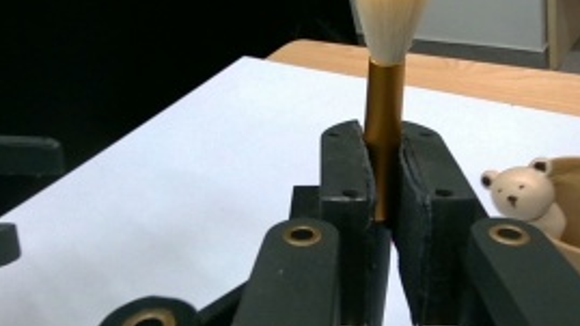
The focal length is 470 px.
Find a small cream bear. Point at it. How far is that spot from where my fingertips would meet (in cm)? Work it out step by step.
Where the fingertips would meet: pixel (372, 158), depth ≈ 11.2 cm
Small cream bear: pixel (522, 188), depth ≈ 20.9 cm
Forward = object depth - fingertip depth = 20.9 - 11.2 = 9.7 cm
Right of the fingertips ≈ 7.5 cm
Down from the fingertips ≈ 1.9 cm
Straight-line distance = √(forward² + right² + down²) = √(9.7² + 7.5² + 1.9²) = 12.4 cm
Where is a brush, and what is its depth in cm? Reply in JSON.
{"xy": [395, 7], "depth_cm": 8.5}
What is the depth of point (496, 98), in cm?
47.3
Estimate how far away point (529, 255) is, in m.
0.064
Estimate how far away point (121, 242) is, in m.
0.412
